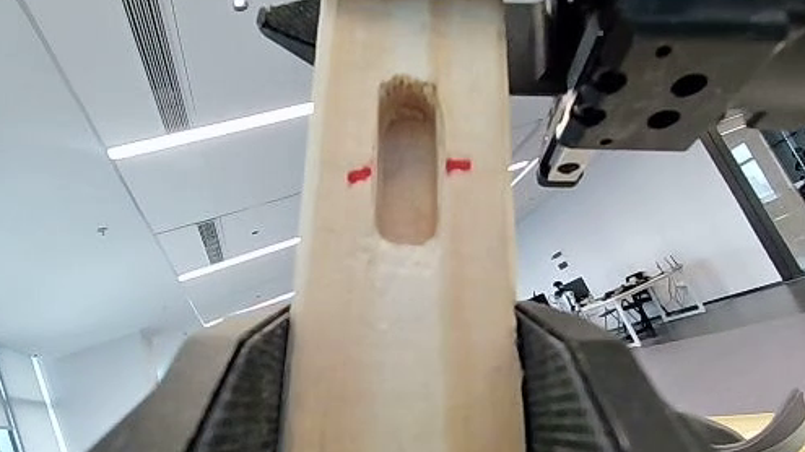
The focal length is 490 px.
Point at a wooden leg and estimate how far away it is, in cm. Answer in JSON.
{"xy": [404, 319], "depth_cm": 8.5}
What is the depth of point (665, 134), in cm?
11.9
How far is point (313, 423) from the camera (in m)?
0.080
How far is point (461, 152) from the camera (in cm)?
9.3
